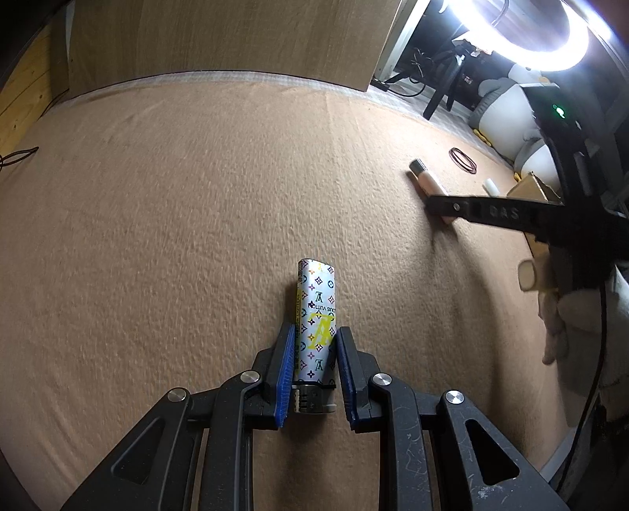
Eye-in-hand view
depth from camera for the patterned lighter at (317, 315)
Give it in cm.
around 12.0 cm
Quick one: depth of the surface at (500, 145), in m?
around 0.378 m
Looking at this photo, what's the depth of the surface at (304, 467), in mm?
around 97 mm
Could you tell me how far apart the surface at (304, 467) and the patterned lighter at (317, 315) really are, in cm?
around 8.5 cm
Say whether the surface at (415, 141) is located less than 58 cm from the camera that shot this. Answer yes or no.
yes
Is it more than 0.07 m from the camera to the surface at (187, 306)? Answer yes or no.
yes
